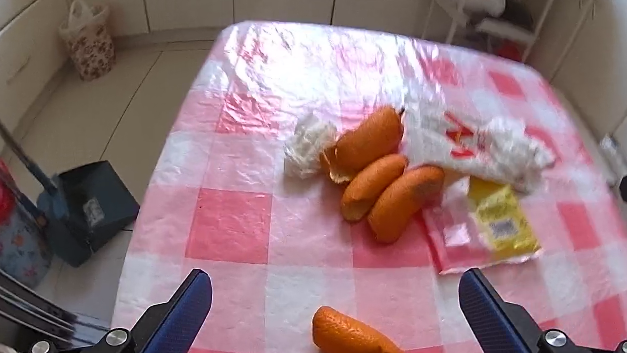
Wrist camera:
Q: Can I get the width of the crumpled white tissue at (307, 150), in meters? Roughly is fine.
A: 0.03 m
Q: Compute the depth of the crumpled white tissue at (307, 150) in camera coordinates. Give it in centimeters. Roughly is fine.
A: 23 cm
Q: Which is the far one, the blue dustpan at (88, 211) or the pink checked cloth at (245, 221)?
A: The blue dustpan
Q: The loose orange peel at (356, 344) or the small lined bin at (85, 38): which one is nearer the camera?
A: The loose orange peel
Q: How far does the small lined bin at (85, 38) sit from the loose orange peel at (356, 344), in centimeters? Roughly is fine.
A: 125 cm
